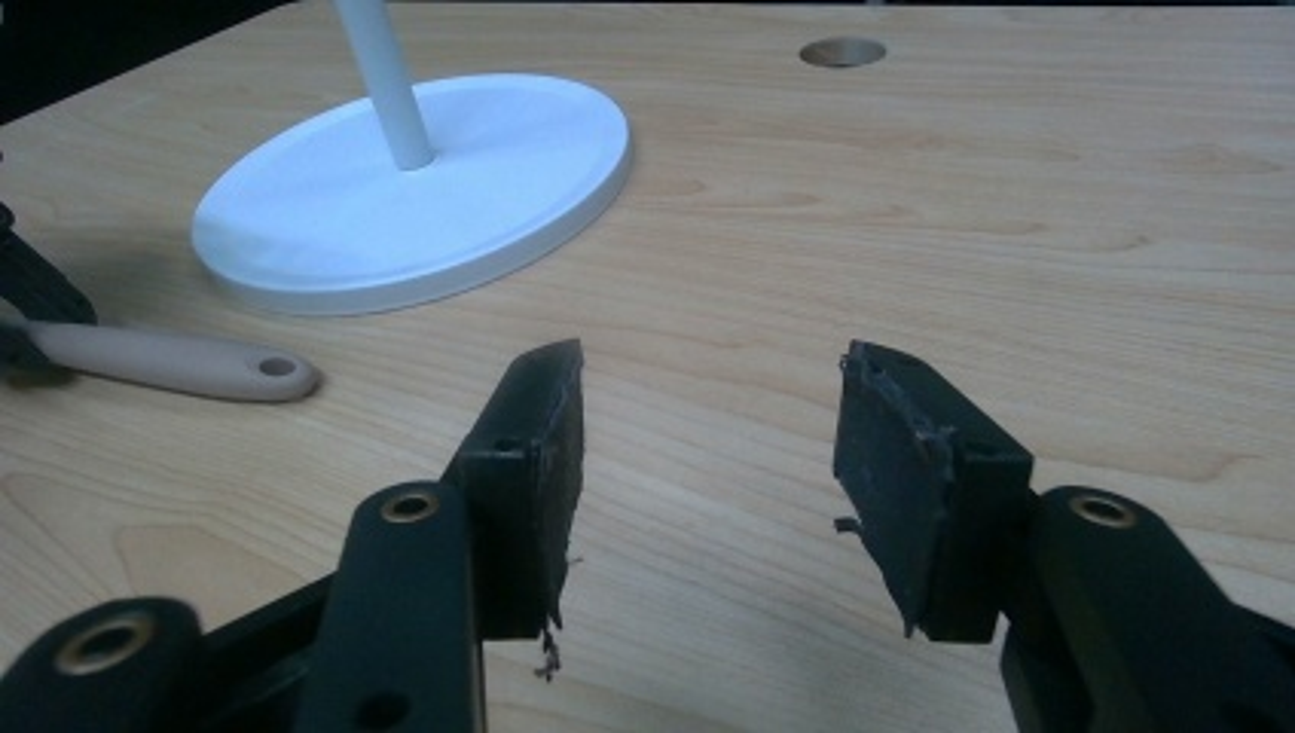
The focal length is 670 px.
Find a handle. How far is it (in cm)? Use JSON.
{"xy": [212, 368], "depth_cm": 22.4}
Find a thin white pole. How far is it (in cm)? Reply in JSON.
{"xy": [374, 59], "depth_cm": 28.8}
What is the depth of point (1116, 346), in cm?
20.1
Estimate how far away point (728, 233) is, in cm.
26.7
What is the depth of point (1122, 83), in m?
0.32
